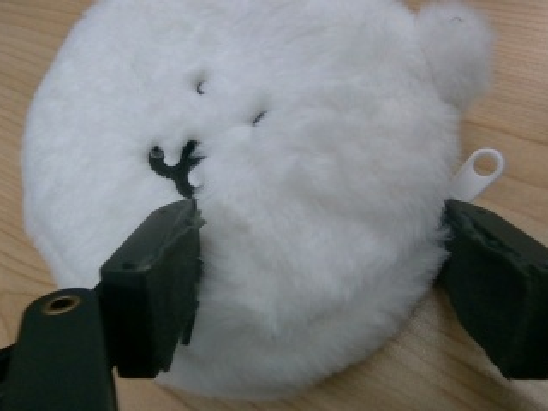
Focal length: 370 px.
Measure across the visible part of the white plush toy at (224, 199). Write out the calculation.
Actual size ≈ 11.0 cm
Edges: (23, 199), (446, 199)
Apparent size = 446 − 23 = 423 px
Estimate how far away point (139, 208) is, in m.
0.090
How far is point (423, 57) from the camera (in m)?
0.096
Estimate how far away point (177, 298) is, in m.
0.072
